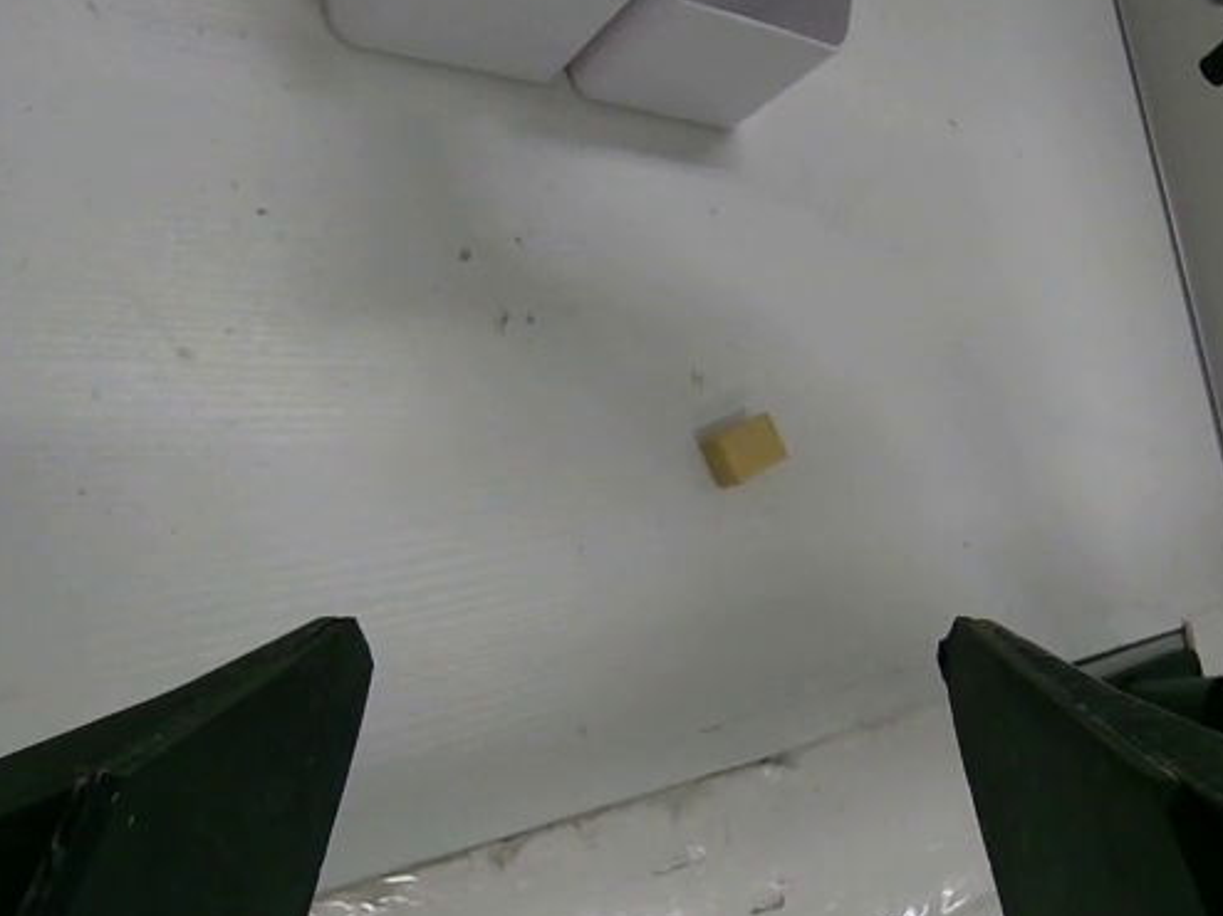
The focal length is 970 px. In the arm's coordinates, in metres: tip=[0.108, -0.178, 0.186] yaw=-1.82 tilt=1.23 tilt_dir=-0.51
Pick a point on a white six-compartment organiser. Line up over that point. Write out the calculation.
White six-compartment organiser: pixel (694, 21)
Where the gripper would land: (324, 708)
Gap right in the picture ≈ 0.092 m
Gap up in the picture ≈ 0.248 m
Picture right, in the arm's axes = (cos(yaw), sin(yaw)) = (cos(-1.82), sin(-1.82)) = (-0.247, -0.969)
Picture up, in the arm's axes = (-sin(yaw), cos(yaw)) = (0.969, -0.247)
Move = gap right × picture right + gap up × picture up = 0.092 × (-0.247, -0.969) + 0.248 × (0.969, -0.247) = (0.218, -0.150) m
New position = tip + move = (0.108, -0.178) + (0.218, -0.150) = (0.326, -0.328) m
Length of the move = √(0.218² + (-0.150)²) = 0.265 m
Lined up to begin with (within 0.02 m)? 0.265 ≥ 0.02, so no
